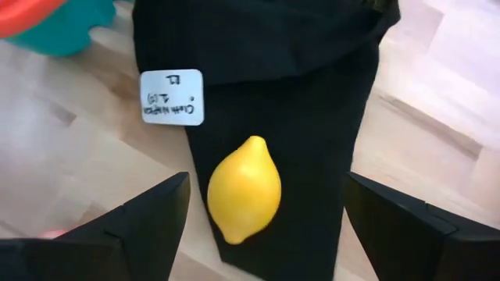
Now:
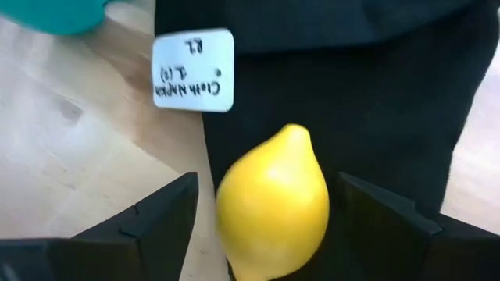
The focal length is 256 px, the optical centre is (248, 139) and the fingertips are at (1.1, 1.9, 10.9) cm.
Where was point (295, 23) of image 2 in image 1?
[246, 65]
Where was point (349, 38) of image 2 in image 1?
[280, 74]
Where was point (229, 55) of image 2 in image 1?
[200, 87]
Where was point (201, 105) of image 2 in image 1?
[180, 121]
